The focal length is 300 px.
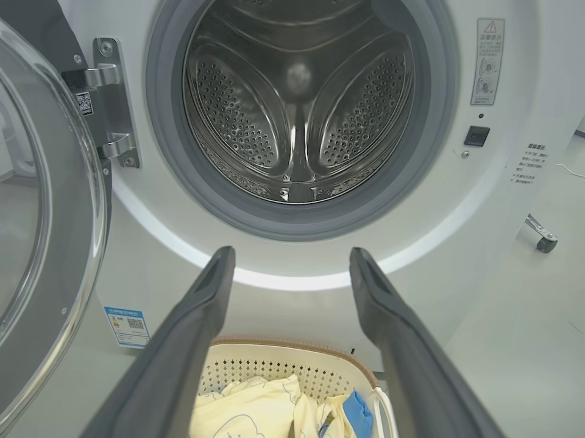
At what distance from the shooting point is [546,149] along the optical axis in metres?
0.311

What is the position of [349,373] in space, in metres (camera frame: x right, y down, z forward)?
(0.084, 0.230, 0.449)

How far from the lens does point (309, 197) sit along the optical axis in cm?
41.3

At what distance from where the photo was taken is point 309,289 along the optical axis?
0.438 meters

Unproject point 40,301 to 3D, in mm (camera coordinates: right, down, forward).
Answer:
(-200, 66, 231)

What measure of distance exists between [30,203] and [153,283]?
0.238 metres

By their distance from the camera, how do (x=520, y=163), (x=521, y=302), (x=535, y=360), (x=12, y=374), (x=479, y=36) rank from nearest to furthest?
(x=12, y=374), (x=479, y=36), (x=520, y=163), (x=535, y=360), (x=521, y=302)

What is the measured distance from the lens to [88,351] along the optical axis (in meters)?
0.561

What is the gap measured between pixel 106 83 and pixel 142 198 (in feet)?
0.476

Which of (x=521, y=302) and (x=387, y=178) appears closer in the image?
(x=387, y=178)

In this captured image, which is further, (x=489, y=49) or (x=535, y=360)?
(x=535, y=360)

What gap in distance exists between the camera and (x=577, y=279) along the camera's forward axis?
881 mm

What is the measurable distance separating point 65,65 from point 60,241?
153mm

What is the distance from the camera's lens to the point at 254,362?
47.3cm

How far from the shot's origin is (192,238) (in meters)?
0.417

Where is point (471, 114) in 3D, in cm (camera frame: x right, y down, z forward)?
(18.9, -11.0, 31.1)

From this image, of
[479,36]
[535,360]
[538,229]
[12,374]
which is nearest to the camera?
[12,374]

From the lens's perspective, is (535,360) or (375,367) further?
(535,360)

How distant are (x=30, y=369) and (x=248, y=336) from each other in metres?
0.301

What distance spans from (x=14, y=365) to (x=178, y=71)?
28.5cm

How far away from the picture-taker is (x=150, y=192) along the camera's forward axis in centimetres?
37.8

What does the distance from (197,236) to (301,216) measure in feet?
0.482

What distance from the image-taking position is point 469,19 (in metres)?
0.263
